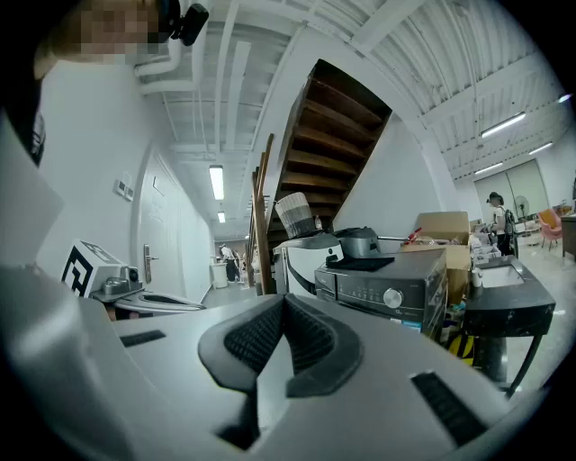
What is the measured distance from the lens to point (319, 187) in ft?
6.26

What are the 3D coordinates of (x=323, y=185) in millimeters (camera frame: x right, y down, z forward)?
(478, -595, 1787)

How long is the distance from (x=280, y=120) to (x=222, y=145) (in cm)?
78.6

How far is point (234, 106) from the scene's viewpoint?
39.95 inches

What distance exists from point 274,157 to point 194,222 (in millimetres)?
2080

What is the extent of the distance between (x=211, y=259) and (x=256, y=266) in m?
2.50

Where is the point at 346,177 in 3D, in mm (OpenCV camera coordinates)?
(899, -780, 1935)

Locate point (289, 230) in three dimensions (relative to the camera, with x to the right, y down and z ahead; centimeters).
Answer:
(0.7, 2.7, 142.1)

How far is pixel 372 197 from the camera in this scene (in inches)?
67.07

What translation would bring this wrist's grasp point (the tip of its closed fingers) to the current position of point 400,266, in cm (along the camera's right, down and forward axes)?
(48.0, 11.1, 36.5)

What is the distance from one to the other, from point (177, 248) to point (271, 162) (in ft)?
5.84

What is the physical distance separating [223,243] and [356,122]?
14.908ft

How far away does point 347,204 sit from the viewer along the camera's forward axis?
206.2 cm

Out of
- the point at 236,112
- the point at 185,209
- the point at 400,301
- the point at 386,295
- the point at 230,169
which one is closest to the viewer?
the point at 400,301

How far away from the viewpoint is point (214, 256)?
3.99 metres

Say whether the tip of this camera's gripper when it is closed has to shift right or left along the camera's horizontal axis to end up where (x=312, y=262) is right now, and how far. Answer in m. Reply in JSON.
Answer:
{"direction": "right", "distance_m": 0.205}

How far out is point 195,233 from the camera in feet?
8.31

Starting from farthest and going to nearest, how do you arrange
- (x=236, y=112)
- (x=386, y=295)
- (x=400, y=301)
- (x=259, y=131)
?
(x=259, y=131) → (x=236, y=112) → (x=386, y=295) → (x=400, y=301)

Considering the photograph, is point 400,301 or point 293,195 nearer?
point 400,301

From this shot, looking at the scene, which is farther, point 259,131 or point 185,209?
point 185,209

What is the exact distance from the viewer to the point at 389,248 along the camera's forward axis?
1.47m

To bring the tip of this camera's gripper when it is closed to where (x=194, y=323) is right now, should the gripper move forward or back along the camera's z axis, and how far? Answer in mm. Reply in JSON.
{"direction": "back", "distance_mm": 57}

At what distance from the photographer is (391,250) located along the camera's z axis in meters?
1.44

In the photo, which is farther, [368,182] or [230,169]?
[230,169]

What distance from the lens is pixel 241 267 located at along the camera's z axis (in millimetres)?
3980

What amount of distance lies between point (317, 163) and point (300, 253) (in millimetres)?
1086

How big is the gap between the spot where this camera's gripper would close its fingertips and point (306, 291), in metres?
1.06
